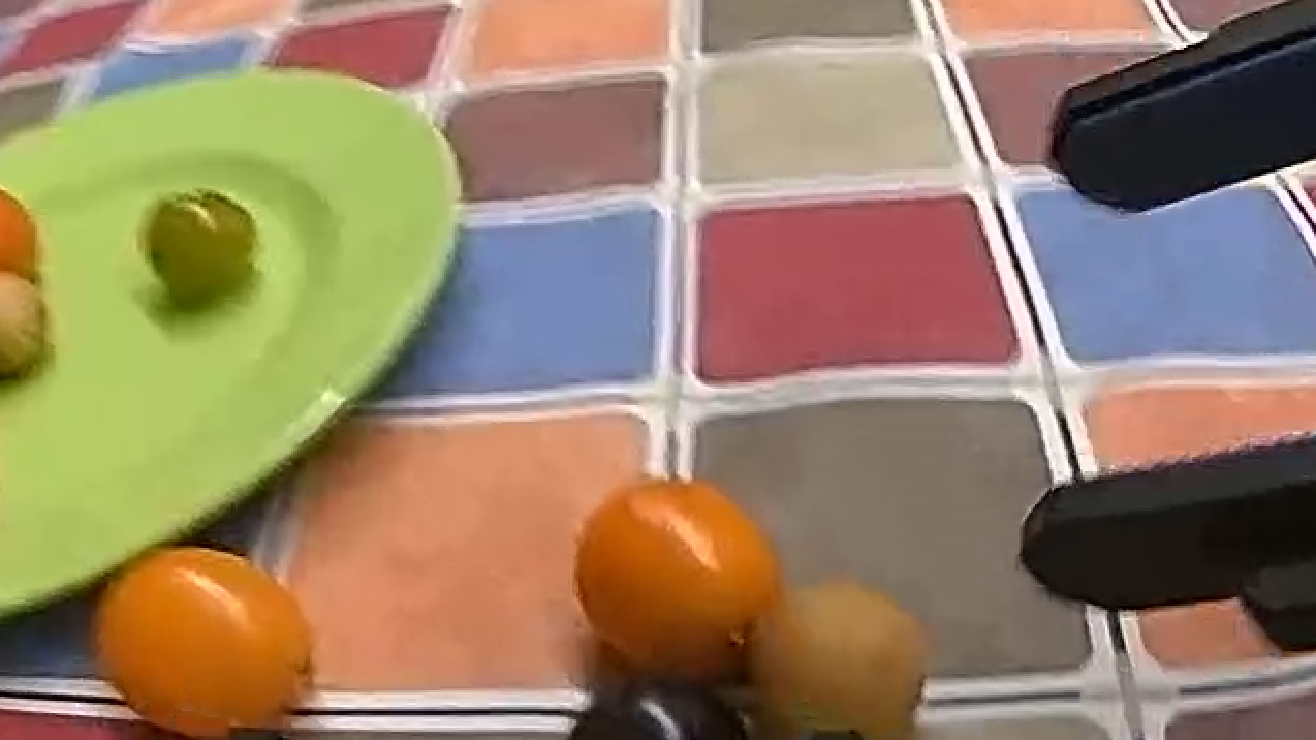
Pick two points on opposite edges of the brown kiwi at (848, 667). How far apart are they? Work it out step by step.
True size ~ 2.7 cm
Edge pixels: (754, 633), (923, 695)
Size in pixels = sqrt((923 - 754)**2 + (695 - 633)**2) = 180 px
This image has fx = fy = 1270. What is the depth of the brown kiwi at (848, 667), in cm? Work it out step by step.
Distance = focal length * true size / size in pixels = 1270 * 2.7 / 180 = 19.1 cm
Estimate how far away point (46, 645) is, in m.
0.241
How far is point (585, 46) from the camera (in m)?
0.389
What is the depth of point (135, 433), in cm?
27.9
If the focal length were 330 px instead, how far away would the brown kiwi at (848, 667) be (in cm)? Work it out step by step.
Distance = focal length * true size / size in pixels = 330 * 2.7 / 180 = 5.0 cm
